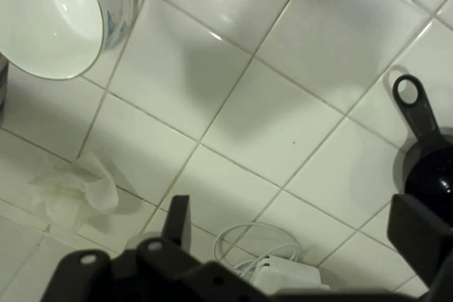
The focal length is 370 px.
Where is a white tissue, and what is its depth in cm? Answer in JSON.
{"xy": [75, 196], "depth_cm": 43.6}
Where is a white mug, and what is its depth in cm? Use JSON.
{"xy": [54, 19], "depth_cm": 28.1}
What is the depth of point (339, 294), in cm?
9.6
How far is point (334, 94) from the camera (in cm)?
36.5
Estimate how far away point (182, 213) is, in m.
0.14
